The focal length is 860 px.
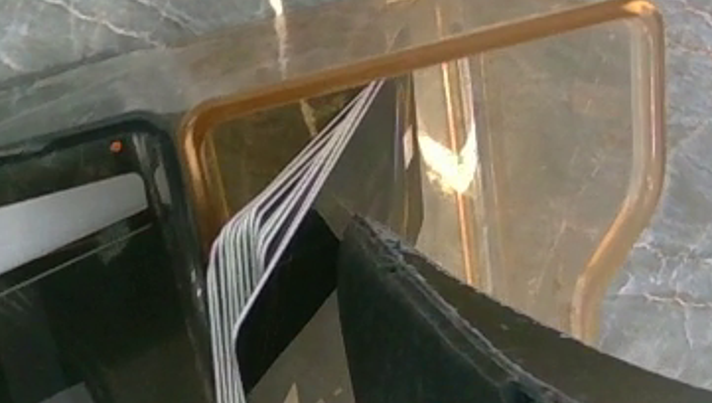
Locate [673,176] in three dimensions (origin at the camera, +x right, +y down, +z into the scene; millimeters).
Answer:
(80, -7, 245)

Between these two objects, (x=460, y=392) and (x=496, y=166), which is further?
(x=496, y=166)

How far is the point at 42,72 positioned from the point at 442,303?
11.4cm

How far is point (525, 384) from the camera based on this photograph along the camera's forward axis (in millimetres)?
83

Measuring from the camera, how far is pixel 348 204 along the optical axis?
0.529 ft

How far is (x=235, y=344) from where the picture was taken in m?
0.130

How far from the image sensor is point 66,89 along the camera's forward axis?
17.7 cm

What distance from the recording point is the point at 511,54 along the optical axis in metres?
0.217

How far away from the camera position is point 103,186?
0.494ft

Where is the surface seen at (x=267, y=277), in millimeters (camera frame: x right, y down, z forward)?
(-14, 12, 134)

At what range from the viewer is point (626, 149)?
9.33 inches

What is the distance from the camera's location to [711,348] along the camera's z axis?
0.891ft

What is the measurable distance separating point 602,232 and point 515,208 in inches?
1.06

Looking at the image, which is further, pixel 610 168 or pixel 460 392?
pixel 610 168

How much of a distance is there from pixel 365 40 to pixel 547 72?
2.16 inches

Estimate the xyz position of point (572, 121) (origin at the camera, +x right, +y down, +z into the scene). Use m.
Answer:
(0.052, -0.021, 0.229)

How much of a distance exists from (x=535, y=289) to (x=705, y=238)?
0.049 metres

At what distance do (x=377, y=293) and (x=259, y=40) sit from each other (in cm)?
8.3

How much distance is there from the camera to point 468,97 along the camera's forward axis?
21.7 centimetres
